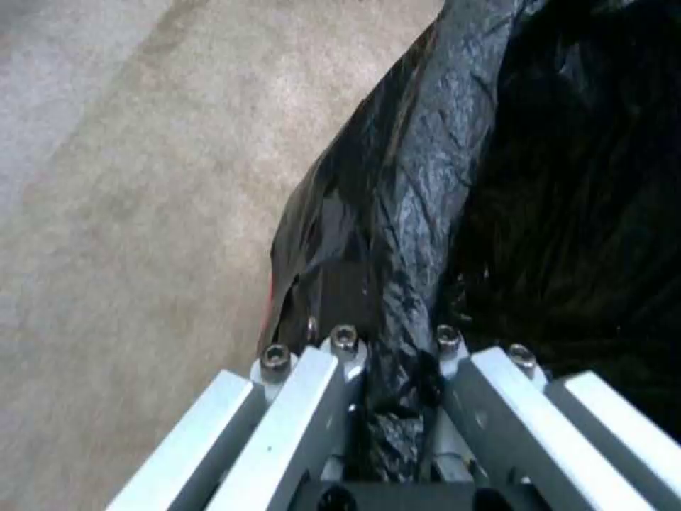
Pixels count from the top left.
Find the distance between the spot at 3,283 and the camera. 33.0 cm
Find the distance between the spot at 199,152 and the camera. 48.8 cm
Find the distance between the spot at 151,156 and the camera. 45.2 cm
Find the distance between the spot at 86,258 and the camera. 37.1 cm
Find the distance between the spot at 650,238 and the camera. 18.9 cm
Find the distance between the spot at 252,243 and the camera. 47.1 cm
